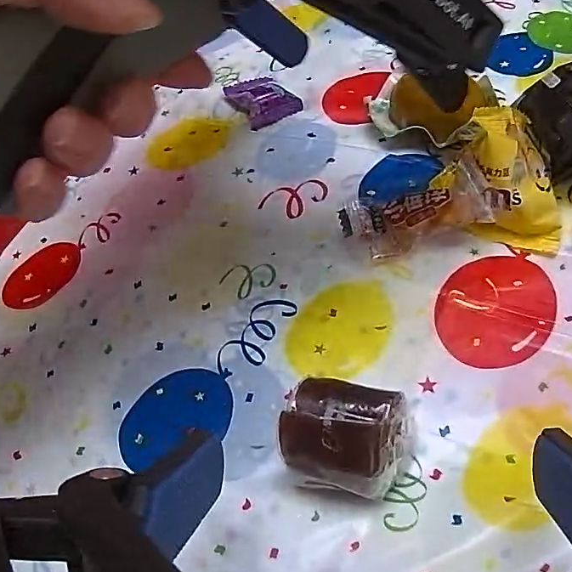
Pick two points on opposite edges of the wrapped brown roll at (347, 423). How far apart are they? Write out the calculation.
Real size: about 3.1 cm
Edge pixels: (335, 488), (356, 384)
Size in the image = sqrt((356 - 335)^2 + (488 - 384)^2) = 106 px
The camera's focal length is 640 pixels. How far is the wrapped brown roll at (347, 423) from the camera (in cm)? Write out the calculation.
Depth = focal length * real size / size in the image = 640 * 3.1 / 106 = 18.7 cm
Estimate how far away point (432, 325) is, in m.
0.226
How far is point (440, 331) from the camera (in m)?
0.224
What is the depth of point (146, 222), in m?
0.272
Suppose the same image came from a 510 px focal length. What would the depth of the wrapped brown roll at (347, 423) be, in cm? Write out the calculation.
Depth = focal length * real size / size in the image = 510 * 3.1 / 106 = 14.9 cm
